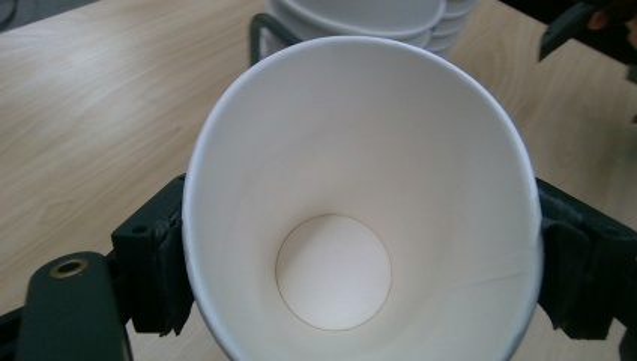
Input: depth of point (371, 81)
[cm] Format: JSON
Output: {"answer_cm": 9.1}
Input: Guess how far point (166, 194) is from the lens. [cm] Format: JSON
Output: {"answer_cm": 7.9}
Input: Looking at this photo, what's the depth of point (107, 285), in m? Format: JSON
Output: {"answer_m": 0.058}
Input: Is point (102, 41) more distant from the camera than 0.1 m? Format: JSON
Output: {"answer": true}
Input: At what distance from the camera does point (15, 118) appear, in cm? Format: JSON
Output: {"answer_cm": 24.2}
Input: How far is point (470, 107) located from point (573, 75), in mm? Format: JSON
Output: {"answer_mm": 454}
